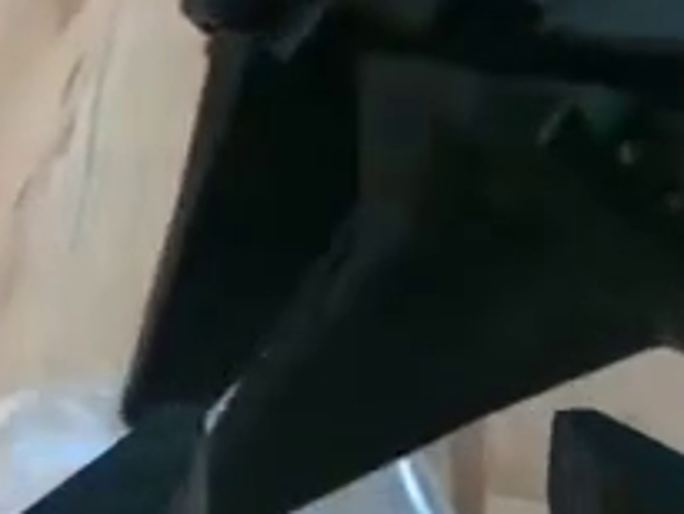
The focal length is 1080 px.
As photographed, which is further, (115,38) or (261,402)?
(115,38)

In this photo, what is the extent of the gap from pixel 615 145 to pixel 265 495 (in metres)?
0.073

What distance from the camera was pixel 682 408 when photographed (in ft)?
0.910

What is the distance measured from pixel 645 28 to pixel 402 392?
0.226 ft

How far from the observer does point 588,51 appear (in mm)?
117

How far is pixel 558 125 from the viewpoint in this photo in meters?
0.134

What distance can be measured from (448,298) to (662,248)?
0.029m

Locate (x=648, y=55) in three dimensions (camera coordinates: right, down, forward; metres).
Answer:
(0.030, -0.020, 0.108)

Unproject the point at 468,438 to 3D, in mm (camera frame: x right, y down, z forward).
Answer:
(30, 44, 262)

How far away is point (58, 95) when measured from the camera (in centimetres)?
34.0

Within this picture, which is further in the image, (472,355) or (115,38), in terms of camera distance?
(115,38)

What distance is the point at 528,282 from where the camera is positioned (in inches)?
5.99

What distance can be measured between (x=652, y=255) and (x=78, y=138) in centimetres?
21.9

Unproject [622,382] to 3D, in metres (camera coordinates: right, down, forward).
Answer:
(0.072, 0.032, 0.282)

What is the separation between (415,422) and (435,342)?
14 mm

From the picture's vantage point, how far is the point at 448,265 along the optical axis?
14.9 centimetres

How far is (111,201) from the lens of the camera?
0.307 m

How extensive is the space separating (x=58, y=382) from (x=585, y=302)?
14.8 centimetres

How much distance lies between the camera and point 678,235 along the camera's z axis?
0.146 m

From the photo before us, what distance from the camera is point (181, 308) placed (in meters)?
0.187
